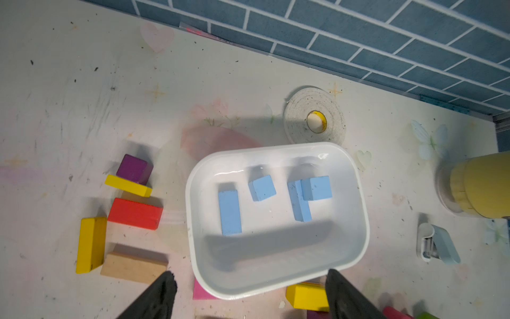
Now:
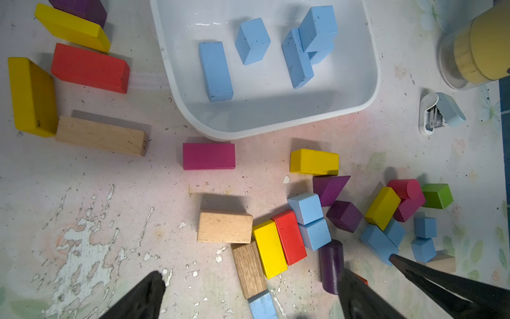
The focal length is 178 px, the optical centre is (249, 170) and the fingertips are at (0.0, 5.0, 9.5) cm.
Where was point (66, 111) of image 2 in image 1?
[110, 245]
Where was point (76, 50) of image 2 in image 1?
[127, 202]
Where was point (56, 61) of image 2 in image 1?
[112, 211]
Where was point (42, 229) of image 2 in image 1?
out of view
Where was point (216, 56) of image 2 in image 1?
[231, 202]
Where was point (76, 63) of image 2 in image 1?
[125, 212]
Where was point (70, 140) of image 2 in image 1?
[110, 274]
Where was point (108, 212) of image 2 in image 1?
out of view
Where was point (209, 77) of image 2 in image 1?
[223, 219]
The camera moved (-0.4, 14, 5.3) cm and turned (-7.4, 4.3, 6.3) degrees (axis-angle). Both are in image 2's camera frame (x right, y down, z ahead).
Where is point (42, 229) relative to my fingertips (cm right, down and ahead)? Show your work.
Match in image 1: out of view, so can't triangulate
Estimated depth: about 17.2 cm
Right of the camera: about -20.0 cm
Down from the camera: about 5.2 cm
From the fingertips = (right, down, depth) - fingertips = (-20.0, 5.2, 17.2) - (0.0, 5.0, 9.5) = (-20.0, 0.2, 7.7) cm
Would closing now pinch that exact spot? no
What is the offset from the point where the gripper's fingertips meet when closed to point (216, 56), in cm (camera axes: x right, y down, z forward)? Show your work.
Match in image 1: (231, 202)
Lens distortion: small, but non-square pixels can throw off triangulation
Estimated depth: about 21.2 cm
Right of the camera: about -4.0 cm
Down from the camera: about -12.7 cm
From the fingertips = (right, down, depth) - fingertips = (-4.0, -12.7, 21.2) - (0.0, 5.0, 9.5) = (-4.0, -17.7, 11.7) cm
Would closing now pinch that exact spot? no
